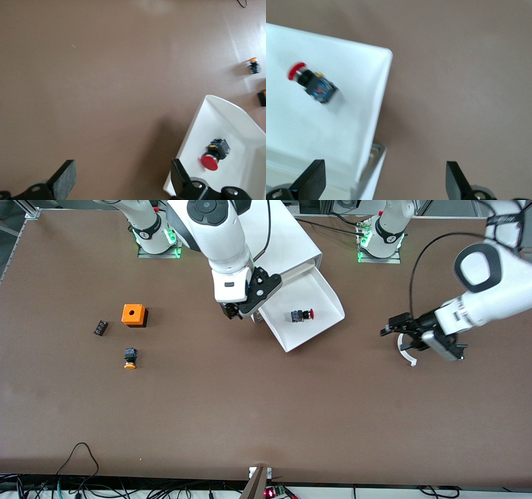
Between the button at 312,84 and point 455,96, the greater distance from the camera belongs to point 455,96.
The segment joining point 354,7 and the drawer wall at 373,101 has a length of 277 millimetres.
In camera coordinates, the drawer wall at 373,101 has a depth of 360 millimetres.
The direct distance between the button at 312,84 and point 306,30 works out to 245 millimetres.
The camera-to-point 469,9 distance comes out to 468 millimetres.
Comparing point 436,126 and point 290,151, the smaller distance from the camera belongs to point 290,151.
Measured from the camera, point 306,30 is 515 millimetres away.
